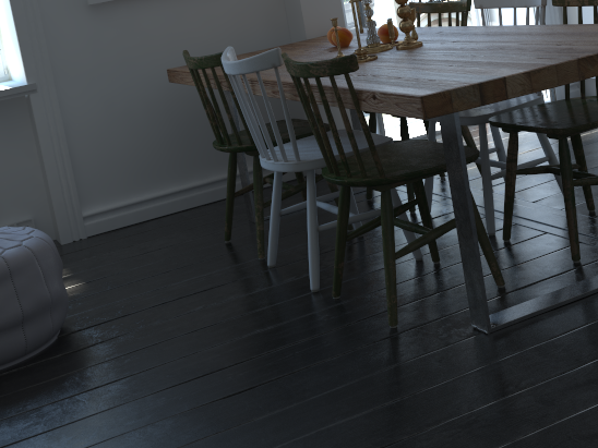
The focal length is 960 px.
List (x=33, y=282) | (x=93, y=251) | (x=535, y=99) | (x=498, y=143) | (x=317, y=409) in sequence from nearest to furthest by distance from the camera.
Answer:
(x=317, y=409) < (x=33, y=282) < (x=535, y=99) < (x=498, y=143) < (x=93, y=251)

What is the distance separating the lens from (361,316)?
3043mm

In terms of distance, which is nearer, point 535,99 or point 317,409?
point 317,409

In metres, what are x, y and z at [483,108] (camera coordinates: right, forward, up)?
(0.69, 3.59, 0.43)

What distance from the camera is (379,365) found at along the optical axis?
8.83ft

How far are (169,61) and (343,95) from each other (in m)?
1.98

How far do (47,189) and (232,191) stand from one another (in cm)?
104

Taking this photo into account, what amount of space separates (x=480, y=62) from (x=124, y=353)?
4.67ft

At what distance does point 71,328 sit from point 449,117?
5.15 ft

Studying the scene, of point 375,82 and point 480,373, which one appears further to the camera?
point 375,82

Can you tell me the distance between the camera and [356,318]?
303 cm

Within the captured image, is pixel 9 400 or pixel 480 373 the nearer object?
pixel 480 373

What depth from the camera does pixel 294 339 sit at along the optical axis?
296 cm

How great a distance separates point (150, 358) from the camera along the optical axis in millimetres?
3021

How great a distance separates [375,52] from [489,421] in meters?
1.70

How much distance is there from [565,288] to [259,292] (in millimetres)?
1049

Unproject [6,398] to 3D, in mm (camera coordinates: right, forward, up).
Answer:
(-865, 2925, -508)

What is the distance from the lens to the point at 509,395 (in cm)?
241

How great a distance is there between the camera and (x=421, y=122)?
18.8 ft

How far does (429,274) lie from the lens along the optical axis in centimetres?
330

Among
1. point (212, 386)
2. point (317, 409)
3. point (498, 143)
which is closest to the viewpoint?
point (317, 409)

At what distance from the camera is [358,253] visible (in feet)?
11.9

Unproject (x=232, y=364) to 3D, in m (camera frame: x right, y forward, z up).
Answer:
(-0.19, 2.87, -0.40)
